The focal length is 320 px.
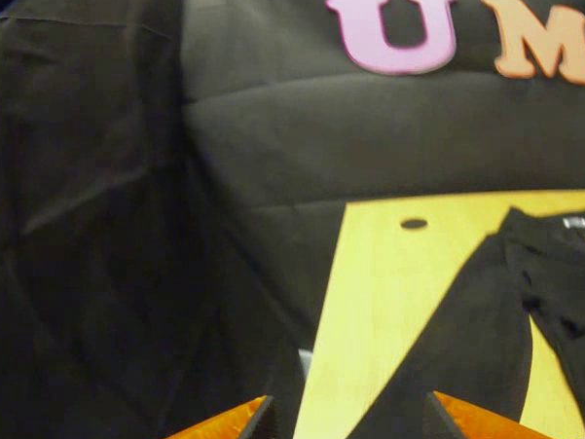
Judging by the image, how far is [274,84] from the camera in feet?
2.285

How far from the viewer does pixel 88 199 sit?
0.383 metres

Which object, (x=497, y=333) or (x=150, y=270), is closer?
(x=497, y=333)

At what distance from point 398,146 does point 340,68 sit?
257 mm

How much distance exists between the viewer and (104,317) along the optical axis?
36.2 centimetres

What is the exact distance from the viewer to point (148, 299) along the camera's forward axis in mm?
481

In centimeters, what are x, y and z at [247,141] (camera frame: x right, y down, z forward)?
(-12.1, -23.1, 77.9)

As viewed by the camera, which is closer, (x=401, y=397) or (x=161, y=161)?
(x=401, y=397)

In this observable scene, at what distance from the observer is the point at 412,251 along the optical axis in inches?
17.34

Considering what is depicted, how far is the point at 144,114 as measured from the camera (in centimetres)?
55.4

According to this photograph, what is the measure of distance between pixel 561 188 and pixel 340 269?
0.689m

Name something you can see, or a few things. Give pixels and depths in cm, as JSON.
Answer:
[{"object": "desk", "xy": [383, 292], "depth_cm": 36.1}]

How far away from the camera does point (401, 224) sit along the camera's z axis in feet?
1.774

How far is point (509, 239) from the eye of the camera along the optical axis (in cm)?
36.8

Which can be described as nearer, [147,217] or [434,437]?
[434,437]

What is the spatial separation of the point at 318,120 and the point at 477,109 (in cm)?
38.2

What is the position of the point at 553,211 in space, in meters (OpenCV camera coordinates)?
(0.508, -0.037, 0.451)

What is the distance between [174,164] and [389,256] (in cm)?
52.5
